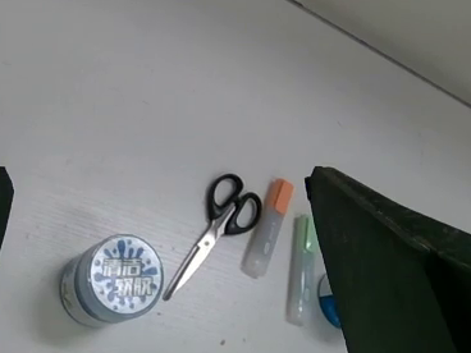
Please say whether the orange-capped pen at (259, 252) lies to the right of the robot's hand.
yes

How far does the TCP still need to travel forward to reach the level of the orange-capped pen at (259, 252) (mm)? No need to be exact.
approximately 138 millimetres

